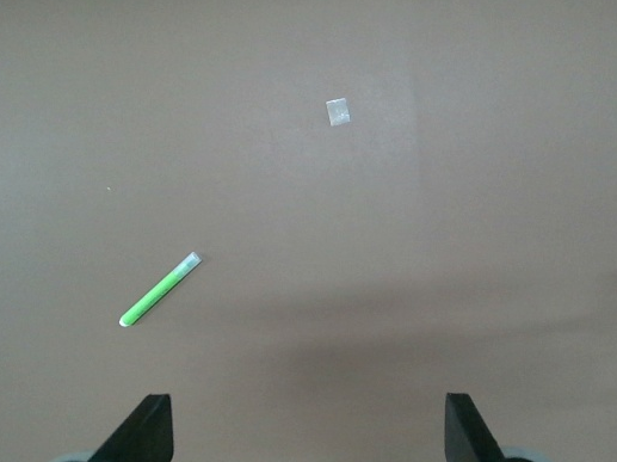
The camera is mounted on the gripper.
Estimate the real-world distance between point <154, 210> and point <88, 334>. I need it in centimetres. 18.7 cm
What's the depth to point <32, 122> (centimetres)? 60.2 cm
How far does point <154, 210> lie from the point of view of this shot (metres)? 0.594 m
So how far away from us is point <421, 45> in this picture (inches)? 21.2 in
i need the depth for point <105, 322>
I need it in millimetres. 615 mm
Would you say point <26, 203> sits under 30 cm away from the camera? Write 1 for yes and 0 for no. 0
